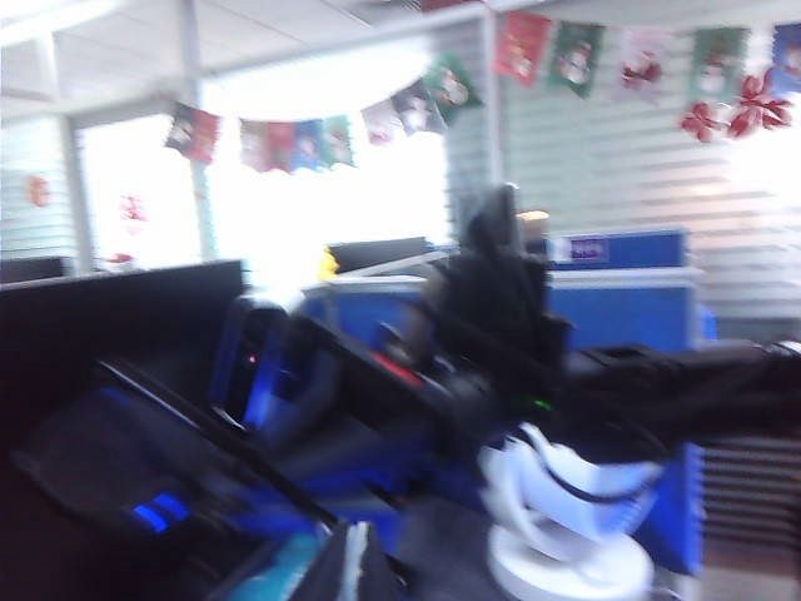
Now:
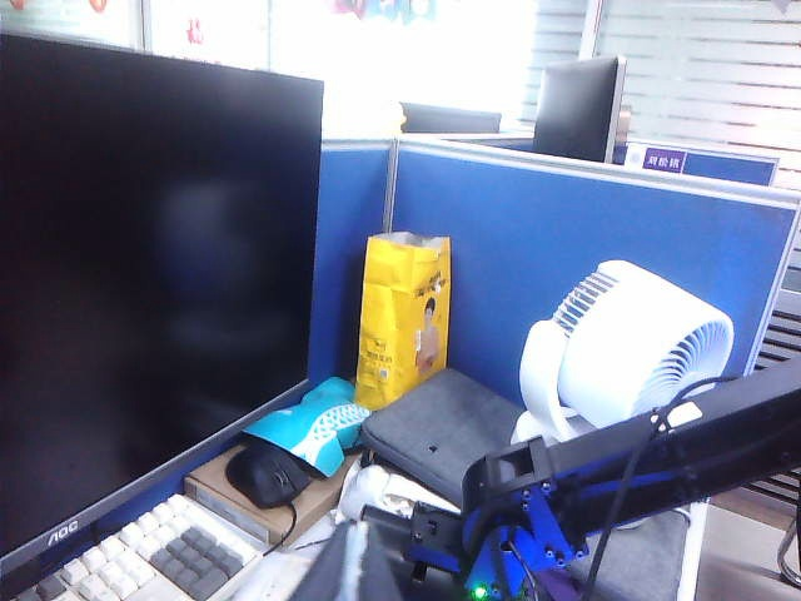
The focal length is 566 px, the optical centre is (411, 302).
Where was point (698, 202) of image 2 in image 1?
[608, 293]
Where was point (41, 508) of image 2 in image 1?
out of view
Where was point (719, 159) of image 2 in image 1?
[637, 237]
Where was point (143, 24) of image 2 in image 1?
[84, 215]
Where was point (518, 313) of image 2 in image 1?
hidden
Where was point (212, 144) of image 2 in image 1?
[141, 341]
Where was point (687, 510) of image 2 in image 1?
[676, 590]
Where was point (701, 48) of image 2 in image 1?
[596, 146]
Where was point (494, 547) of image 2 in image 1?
out of view
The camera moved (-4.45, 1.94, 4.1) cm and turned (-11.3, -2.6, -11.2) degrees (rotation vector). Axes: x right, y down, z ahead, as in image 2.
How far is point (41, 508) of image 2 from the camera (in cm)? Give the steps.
In image 1: out of view, so can't triangulate
Estimated depth ≈ 41.9 cm
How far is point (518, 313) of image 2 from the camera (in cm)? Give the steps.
In image 1: hidden, so can't triangulate
Estimated depth ≈ 91.7 cm
